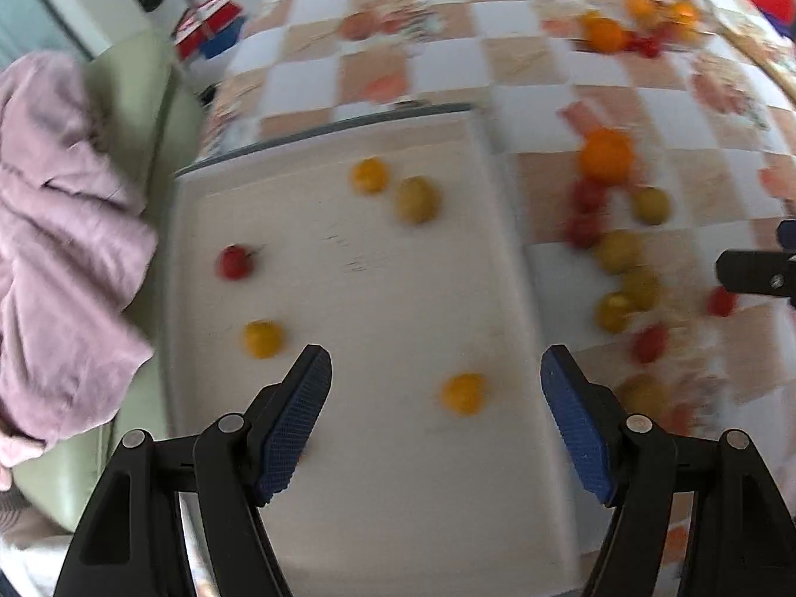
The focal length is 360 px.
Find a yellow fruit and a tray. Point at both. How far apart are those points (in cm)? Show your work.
Yellow fruit: pixel (463, 393), depth ≈ 17.0 cm
Tray: pixel (410, 508), depth ≈ 16.4 cm
Offset across the image ≈ 7.5 cm
Depth offset = 17.0 − 16.4 = 0.6 cm
Distance = √(offset across the image² + depth offset²) = √(7.5² + 0.6²) = 7.5 cm
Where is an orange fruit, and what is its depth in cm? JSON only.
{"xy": [607, 156], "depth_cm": 20.2}
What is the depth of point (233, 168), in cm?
21.4
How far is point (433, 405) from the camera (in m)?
0.18
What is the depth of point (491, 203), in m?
0.21
